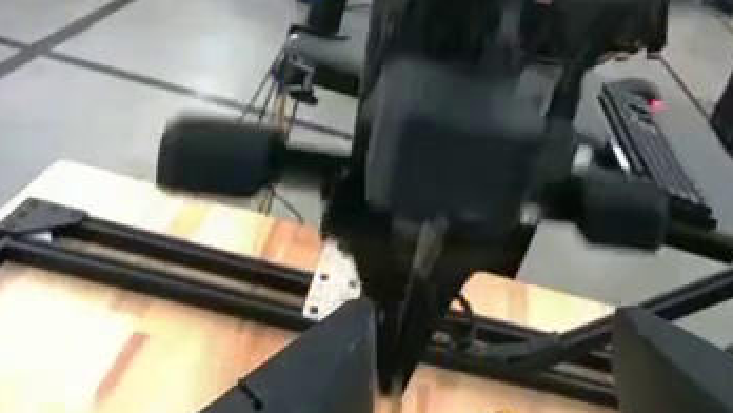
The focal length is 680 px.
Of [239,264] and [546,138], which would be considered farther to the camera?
[239,264]

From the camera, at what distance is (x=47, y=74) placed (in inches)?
110.40

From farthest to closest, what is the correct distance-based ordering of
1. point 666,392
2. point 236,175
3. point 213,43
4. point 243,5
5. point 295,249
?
point 243,5 > point 213,43 > point 295,249 > point 236,175 > point 666,392

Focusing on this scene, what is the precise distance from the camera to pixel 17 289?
0.64 metres

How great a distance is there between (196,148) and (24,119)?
8.338 ft

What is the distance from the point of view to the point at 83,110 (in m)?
2.63

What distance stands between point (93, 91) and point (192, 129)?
9.033 ft

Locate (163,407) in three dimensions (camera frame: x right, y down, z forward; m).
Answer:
(-0.162, 0.163, 0.567)

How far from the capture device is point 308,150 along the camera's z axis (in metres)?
0.26

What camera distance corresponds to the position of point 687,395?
7.7 centimetres

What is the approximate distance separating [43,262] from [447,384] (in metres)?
0.40

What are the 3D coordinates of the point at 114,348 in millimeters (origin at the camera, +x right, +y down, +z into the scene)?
(-214, 123, 610)

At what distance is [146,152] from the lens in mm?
2490

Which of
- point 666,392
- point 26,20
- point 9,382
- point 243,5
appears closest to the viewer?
point 666,392

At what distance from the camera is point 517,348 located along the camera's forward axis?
0.67 meters

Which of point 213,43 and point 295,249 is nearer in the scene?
point 295,249

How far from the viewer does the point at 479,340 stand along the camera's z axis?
2.302 feet

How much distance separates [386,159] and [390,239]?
2.33 inches

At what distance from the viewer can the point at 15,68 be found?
9.167 feet

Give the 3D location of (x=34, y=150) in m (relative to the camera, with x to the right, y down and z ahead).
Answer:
(-1.074, -0.181, 2.356)

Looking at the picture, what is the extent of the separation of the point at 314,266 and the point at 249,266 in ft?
0.25

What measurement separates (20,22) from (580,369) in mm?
3134

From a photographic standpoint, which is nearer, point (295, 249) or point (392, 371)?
point (392, 371)
